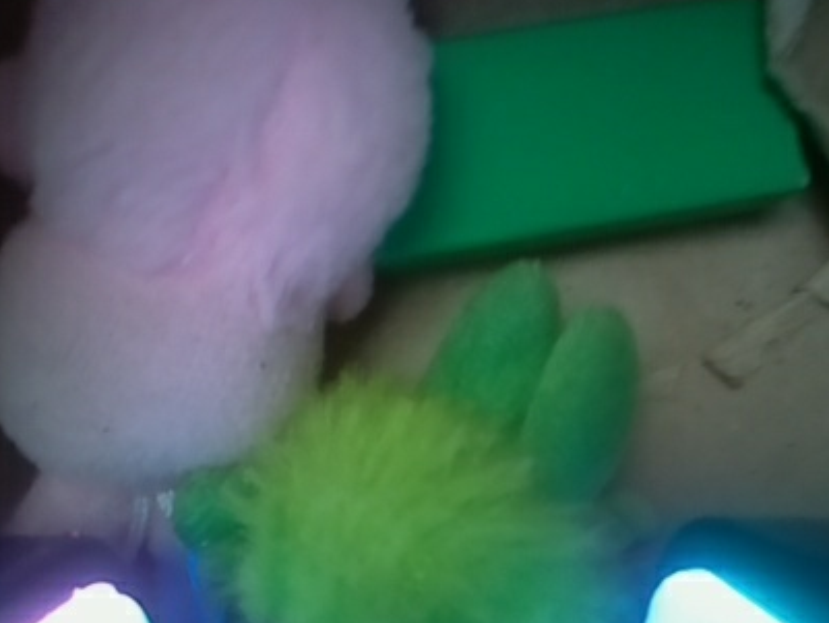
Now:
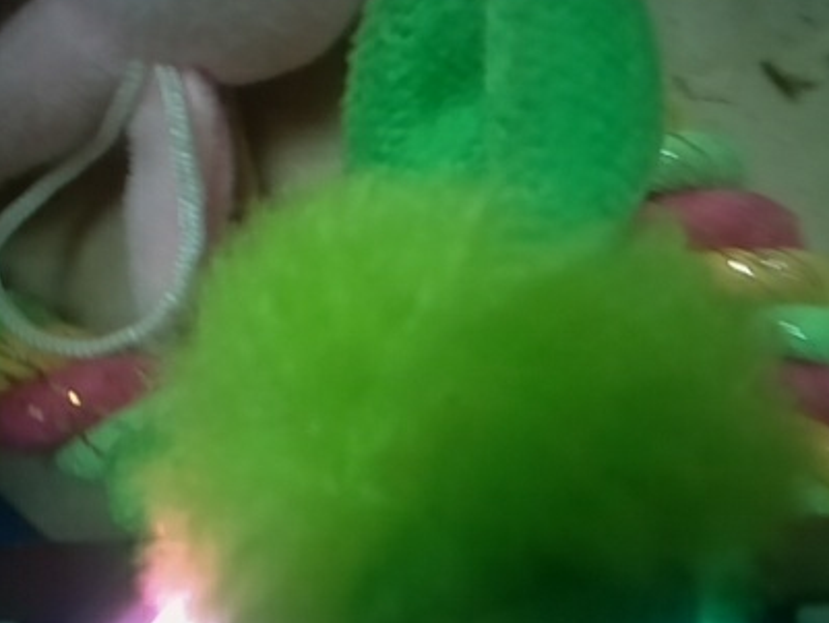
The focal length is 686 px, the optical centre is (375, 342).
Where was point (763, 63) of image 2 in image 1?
[705, 361]
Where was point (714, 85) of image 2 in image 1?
[657, 383]
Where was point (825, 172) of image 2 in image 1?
[770, 455]
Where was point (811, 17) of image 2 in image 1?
[748, 303]
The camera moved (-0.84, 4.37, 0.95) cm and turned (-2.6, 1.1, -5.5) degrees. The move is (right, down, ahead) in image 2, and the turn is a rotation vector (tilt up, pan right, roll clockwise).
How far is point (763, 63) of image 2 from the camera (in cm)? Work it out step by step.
Same point in image 1: (705, 361)
Lens distortion: too large to triangulate
Depth by eye ≈ 9.8 cm
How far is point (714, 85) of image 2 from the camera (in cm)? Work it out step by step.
Same point in image 1: (657, 383)
Lens distortion: too large to triangulate
Depth by eye ≈ 9.8 cm
